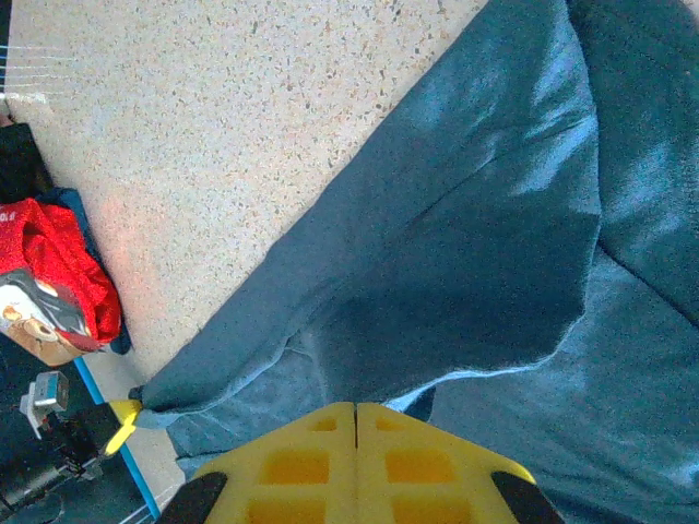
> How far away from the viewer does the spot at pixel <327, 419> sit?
About 8.2 cm
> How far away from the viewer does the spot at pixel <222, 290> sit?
About 37.6 cm
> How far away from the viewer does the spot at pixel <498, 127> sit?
About 18.4 cm
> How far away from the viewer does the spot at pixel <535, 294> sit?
About 19.3 cm
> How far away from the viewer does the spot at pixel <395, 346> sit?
About 23.5 cm
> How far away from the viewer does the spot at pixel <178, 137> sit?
About 34.6 cm
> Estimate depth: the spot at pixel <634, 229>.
About 16.5 cm
